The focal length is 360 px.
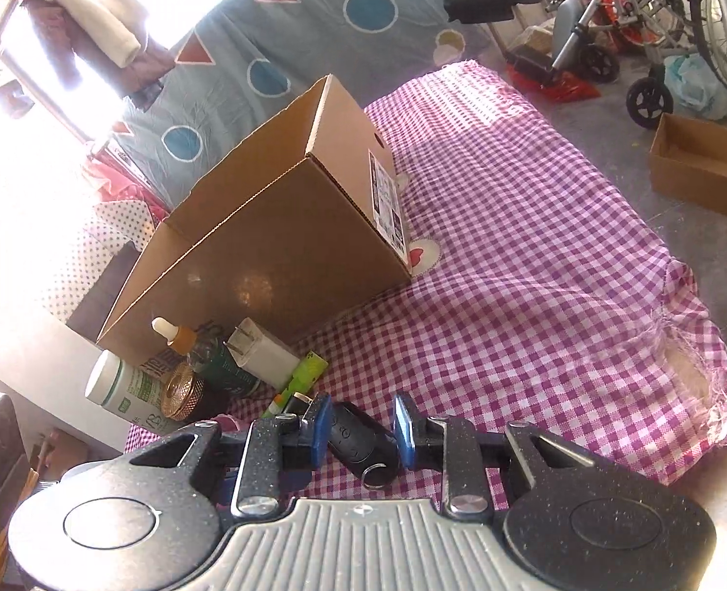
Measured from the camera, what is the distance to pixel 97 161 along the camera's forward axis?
4.653 ft

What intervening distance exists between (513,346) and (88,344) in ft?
3.774

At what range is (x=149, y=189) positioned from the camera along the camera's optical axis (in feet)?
5.063

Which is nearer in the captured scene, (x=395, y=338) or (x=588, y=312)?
(x=588, y=312)

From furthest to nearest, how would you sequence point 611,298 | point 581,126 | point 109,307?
point 109,307 → point 581,126 → point 611,298

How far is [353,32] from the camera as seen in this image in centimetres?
113.7

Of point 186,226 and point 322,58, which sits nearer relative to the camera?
point 186,226

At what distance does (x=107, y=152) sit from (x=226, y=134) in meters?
0.705

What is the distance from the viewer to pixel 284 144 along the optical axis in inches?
13.97

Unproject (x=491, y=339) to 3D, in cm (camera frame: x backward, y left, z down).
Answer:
(-17.4, -6.4, 2.2)

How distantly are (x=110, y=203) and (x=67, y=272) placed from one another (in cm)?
37.2

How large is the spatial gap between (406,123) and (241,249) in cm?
27.9

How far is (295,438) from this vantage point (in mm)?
90

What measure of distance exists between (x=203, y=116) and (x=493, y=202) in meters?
1.553

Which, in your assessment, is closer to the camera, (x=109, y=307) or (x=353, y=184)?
(x=353, y=184)

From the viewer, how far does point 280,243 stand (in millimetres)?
206

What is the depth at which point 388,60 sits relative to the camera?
1222 mm

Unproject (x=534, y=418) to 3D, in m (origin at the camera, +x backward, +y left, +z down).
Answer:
(-0.136, -0.073, 0.051)

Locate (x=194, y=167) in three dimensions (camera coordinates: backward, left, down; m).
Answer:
(-1.519, 0.798, -0.615)

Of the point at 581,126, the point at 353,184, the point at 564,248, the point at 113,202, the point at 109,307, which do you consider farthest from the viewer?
the point at 113,202

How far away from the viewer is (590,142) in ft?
2.630

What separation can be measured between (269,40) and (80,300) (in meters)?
1.176

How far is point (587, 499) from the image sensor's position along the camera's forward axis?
45 millimetres
